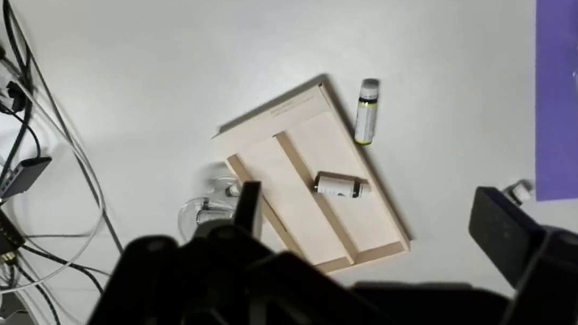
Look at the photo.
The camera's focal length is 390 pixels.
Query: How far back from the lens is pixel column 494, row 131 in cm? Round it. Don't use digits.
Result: Fifty centimetres
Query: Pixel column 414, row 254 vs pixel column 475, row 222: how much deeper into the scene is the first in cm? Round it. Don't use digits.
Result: Forty-six centimetres
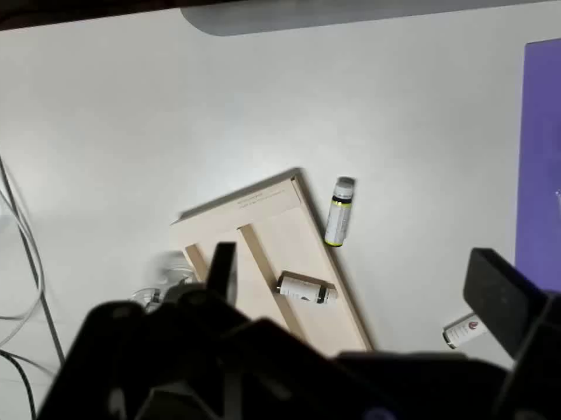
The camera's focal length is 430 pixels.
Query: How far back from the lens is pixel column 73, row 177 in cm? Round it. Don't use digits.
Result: Sixty centimetres
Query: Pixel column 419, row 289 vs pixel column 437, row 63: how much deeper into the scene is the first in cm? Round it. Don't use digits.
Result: Ten centimetres
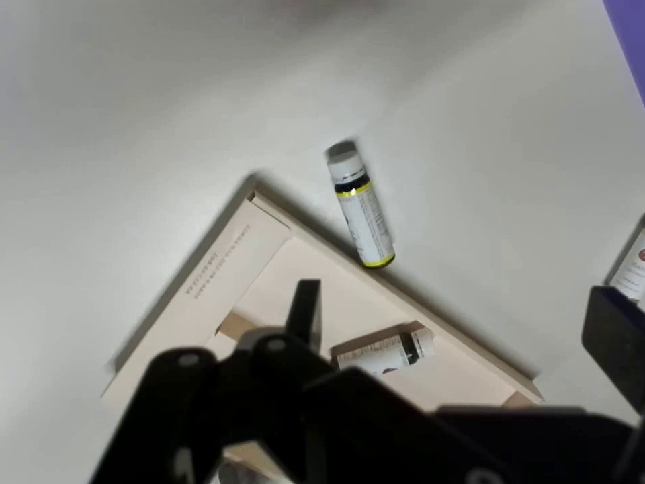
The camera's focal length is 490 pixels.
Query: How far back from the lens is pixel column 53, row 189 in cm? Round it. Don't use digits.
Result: Thirty-two centimetres
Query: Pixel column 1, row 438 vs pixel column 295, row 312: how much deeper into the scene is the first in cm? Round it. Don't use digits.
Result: Twenty-six centimetres
